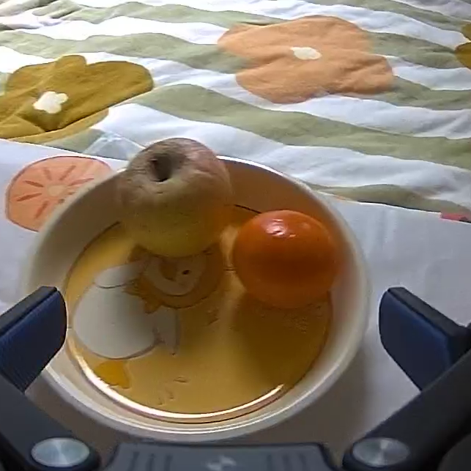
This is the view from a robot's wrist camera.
In Hebrew reading order, which of the orange at (286, 258) or the yellowish apple would be read first?
=> The orange
Which way would a fan aimed from the orange at (286, 258) at the yellowish apple push the air, right or left as seen by the camera?
=> Left
